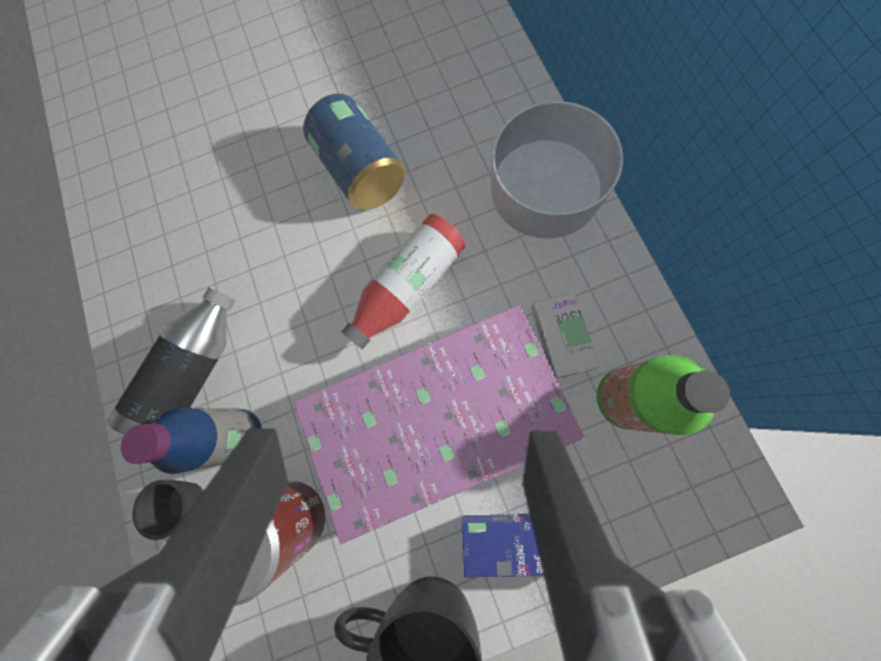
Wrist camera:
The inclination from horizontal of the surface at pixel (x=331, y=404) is 0°.
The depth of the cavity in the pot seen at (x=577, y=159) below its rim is 57 millimetres.
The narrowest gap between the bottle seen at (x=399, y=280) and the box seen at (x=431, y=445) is 27 millimetres.
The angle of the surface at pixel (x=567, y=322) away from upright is 90°.
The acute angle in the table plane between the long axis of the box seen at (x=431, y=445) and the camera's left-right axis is 23°.
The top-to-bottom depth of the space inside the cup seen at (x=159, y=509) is 34 millimetres.
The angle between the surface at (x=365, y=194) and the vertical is 0°.
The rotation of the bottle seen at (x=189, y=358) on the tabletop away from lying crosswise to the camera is 64°.
